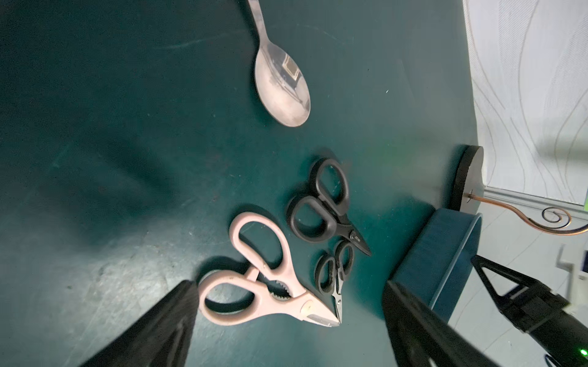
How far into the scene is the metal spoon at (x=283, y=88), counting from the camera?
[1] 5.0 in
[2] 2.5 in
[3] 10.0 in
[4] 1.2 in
1

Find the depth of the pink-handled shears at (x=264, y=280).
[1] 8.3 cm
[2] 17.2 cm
2

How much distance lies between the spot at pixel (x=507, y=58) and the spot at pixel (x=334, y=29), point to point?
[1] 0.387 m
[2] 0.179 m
1

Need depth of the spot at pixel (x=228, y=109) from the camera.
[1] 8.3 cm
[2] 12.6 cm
2

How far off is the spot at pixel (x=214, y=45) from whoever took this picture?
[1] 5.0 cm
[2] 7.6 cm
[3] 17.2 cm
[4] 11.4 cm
4

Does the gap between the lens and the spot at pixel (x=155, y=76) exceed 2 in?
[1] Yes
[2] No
1

